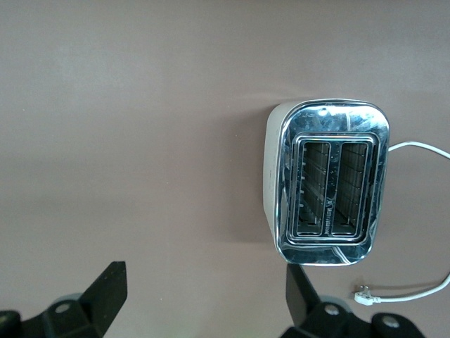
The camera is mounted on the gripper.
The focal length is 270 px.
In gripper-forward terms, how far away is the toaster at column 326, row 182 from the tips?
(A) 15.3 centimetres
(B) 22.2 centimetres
(B)
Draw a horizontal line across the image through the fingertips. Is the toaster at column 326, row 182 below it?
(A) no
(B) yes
(A)
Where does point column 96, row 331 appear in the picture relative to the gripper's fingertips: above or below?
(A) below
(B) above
(A)
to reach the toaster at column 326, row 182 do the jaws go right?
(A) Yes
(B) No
(A)
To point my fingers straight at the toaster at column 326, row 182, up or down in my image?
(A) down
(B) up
(B)
